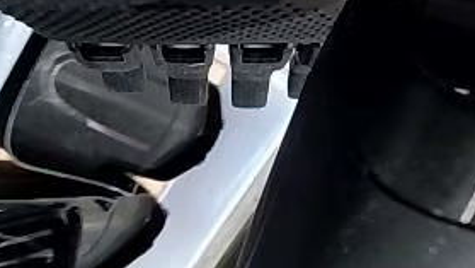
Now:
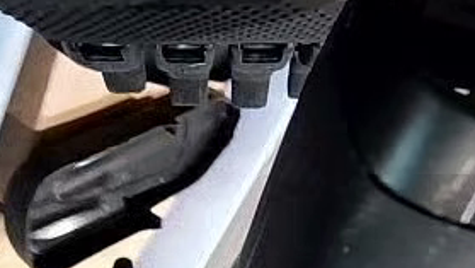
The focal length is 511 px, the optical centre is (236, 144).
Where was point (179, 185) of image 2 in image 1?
out of view
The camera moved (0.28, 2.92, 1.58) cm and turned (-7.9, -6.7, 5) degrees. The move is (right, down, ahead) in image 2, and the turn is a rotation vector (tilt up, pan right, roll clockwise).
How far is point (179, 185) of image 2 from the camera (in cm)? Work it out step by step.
Same point in image 1: out of view, so can't triangulate
Estimated depth ≈ 56.6 cm
